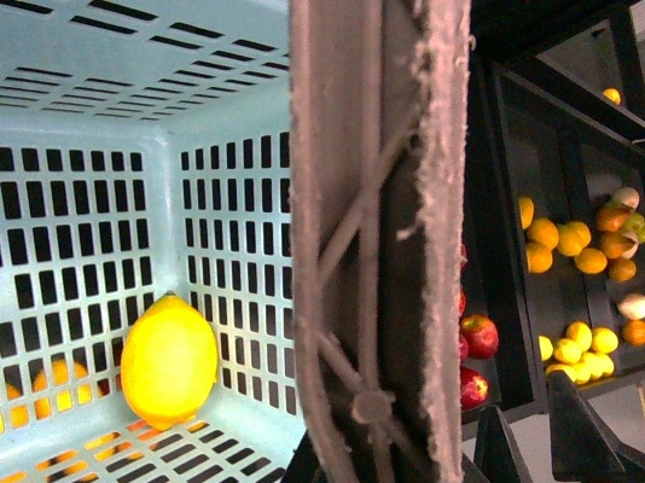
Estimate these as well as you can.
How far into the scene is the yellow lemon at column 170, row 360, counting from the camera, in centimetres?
32.1 centimetres

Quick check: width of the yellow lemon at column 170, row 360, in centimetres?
7.1 centimetres

